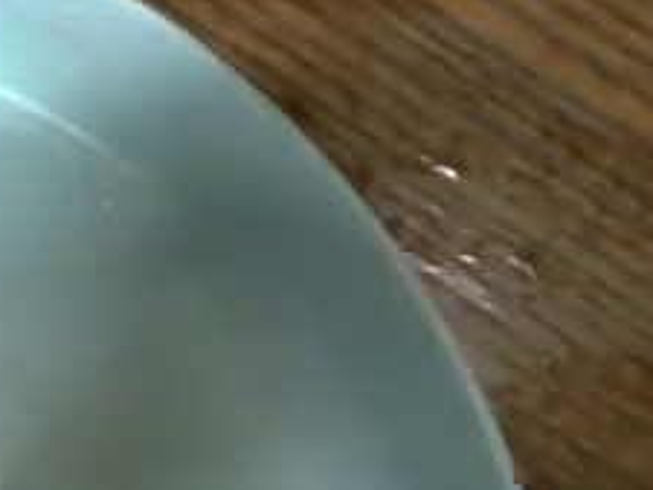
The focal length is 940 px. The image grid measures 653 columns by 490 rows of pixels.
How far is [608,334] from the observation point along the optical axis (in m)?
0.134

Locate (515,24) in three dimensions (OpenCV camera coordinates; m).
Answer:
(0.027, -0.031, 0.135)

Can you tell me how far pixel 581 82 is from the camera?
13.6cm

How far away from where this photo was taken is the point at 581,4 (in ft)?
0.449

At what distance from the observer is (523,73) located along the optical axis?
0.442ft

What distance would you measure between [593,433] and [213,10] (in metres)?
0.079

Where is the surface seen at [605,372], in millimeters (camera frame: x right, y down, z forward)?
(39, 18, 133)

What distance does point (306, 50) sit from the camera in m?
0.130

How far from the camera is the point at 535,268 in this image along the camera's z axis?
133mm

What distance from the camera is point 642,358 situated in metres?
0.134

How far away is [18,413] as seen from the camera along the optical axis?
109 millimetres

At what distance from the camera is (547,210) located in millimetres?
134

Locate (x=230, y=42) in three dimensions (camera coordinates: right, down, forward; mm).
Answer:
(-13, -27, 127)
